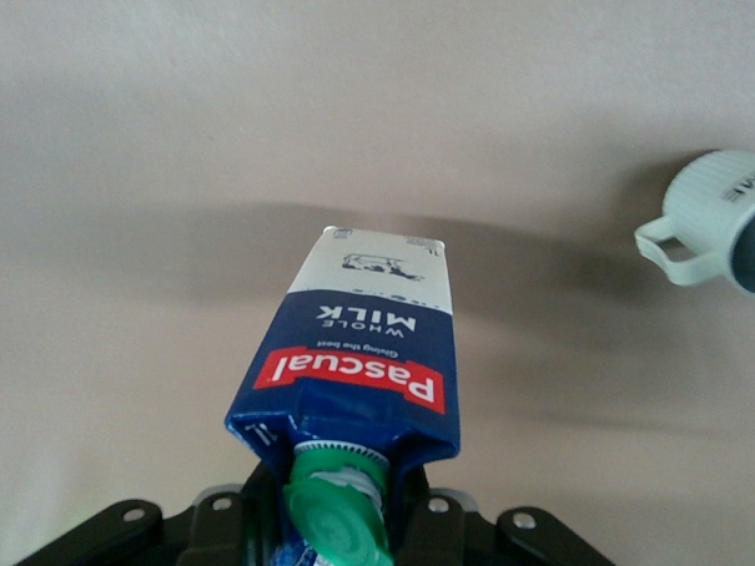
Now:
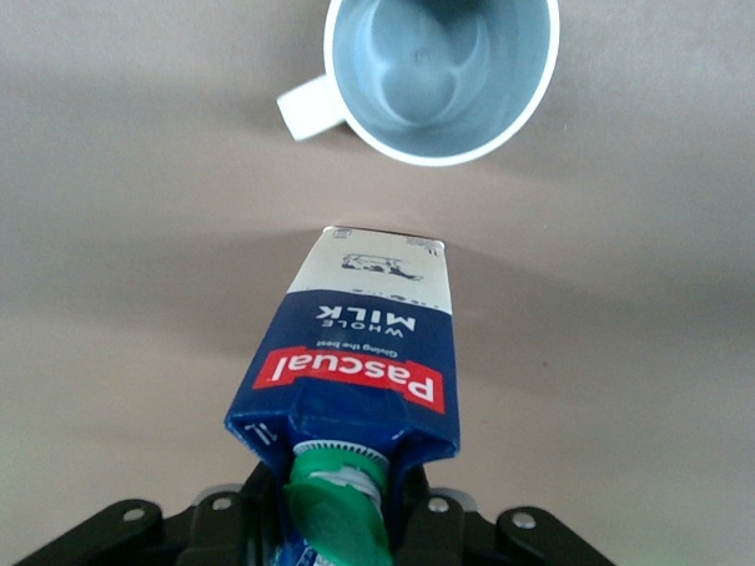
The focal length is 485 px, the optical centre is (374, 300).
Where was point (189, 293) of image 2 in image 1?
[511, 352]
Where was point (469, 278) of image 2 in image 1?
[717, 338]
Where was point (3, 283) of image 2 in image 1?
hidden
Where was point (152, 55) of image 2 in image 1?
[527, 202]
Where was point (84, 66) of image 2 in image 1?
[479, 210]
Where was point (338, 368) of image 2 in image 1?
moved
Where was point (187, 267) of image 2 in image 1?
[515, 335]
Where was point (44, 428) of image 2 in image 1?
hidden
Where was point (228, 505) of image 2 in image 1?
on the gripper
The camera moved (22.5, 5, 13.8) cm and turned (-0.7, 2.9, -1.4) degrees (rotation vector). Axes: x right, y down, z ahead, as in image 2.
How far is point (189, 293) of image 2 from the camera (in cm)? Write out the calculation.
Same point in image 1: (511, 352)
Lens distortion: small
Corrected for the turn = (511, 352) rotated by (0.7, -2.9, 1.4) degrees = (483, 348)
Shift in x = 483 − 189 = 294 px
Pixels from centre = 483 − 374 = 109 px
Depth = (focal length × move right − pixels from centre × move ahead) ÷ shift = (485 × 22.5 − 109 × 13.8) ÷ 294 = (10912.5 − 1504.2) ÷ 294 = 9408.3 ÷ 294 = 32.0 cm
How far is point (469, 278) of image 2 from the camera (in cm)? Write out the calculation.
Same point in image 1: (717, 338)
Lens distortion: small
Corrected for the turn = (717, 338) rotated by (0.7, -2.9, 1.4) degrees = (680, 339)
Shift in x = 680 − 469 = 211 px
Pixels from centre = 680 − 374 = 306 px
Depth = (focal length × move right − pixels from centre × move ahead) ÷ shift = (485 × 22.5 − 306 × 13.8) ÷ 211 = (10912.5 − 4222.8) ÷ 211 = 6689.7 ÷ 211 = 31.7 cm
